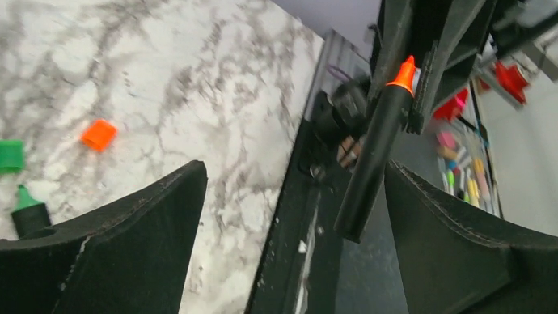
the small orange plastic cap at (97, 137) L-R distance from jaws: left 241 mm
the small orange plastic cap at (97, 137) approach depth from the gripper tips: 169 mm
